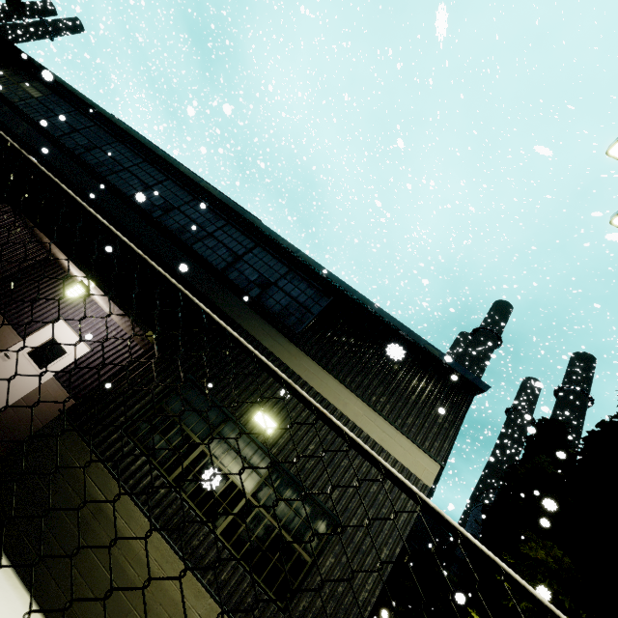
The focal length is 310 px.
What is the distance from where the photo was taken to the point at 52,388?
7.65m

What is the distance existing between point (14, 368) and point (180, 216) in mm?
5707

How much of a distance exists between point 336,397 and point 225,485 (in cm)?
263

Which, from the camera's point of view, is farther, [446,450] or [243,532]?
[446,450]

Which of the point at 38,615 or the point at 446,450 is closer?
the point at 38,615

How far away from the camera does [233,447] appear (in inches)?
230

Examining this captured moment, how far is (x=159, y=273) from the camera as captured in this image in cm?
139

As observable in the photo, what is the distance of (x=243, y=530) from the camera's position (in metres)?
5.18

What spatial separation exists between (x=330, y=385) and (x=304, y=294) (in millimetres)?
2554

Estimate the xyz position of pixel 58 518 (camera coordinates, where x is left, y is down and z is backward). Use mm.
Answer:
(3899, 3253, -4809)

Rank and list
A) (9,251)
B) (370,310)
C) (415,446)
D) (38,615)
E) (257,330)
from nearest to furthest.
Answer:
(38,615) < (415,446) < (257,330) < (370,310) < (9,251)

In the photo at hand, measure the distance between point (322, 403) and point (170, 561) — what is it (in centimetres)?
349

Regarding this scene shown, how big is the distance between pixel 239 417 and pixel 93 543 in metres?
2.76

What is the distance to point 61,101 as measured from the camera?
441 inches

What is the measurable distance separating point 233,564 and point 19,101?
15587mm

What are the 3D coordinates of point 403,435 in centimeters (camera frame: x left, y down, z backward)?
(-191, 258, -628)

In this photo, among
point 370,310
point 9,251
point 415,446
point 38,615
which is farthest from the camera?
point 9,251

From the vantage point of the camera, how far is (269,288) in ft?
26.2

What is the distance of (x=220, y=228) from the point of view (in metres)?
8.91

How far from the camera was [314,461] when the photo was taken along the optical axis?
5.78 meters

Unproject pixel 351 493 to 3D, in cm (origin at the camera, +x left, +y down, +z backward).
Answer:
(-78, 334, -558)

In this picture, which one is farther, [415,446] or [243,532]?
[415,446]

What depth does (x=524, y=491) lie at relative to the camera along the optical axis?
46.2ft
